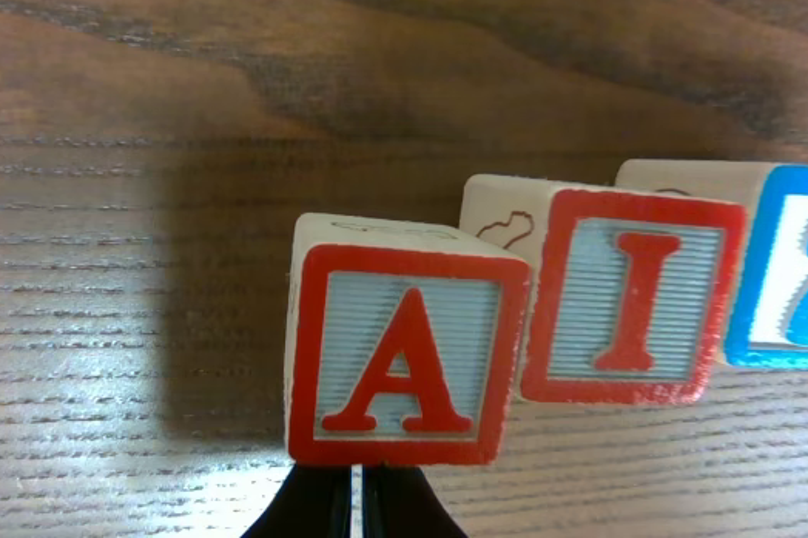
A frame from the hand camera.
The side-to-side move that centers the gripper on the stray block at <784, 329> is six centimetres right.
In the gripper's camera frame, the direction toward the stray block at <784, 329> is up.
